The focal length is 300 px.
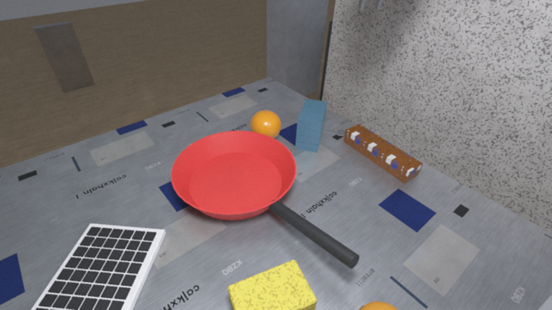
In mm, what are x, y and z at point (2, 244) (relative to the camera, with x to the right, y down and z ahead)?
(-447, 147, 497)

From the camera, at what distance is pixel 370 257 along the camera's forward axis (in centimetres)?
49.4

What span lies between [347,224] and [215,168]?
0.291 metres

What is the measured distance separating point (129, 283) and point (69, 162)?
0.365 m

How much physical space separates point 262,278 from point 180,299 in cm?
12.3

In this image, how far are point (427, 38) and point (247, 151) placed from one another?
611mm

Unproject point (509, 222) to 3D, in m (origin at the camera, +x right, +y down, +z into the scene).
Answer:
(0.429, 0.124, 0.557)

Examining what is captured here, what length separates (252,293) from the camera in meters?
0.406

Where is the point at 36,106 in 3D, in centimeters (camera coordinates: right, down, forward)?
(-160.8, -32.4, 203.5)

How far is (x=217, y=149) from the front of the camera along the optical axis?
67.6 cm

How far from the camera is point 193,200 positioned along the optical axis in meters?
0.571

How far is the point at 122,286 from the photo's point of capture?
433 mm

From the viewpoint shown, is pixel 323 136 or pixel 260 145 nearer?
pixel 260 145

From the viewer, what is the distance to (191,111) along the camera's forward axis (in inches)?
32.59

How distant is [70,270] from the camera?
446 mm

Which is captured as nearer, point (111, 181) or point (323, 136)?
point (111, 181)

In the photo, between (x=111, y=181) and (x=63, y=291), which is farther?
(x=111, y=181)

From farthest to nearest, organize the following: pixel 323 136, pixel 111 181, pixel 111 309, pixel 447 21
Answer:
pixel 447 21 → pixel 323 136 → pixel 111 181 → pixel 111 309

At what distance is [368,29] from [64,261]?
99.5 cm

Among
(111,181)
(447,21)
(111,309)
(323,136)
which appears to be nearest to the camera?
(111,309)

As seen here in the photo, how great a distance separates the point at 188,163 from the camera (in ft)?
2.056

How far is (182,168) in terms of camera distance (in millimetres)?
606

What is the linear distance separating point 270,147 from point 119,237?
0.334 meters
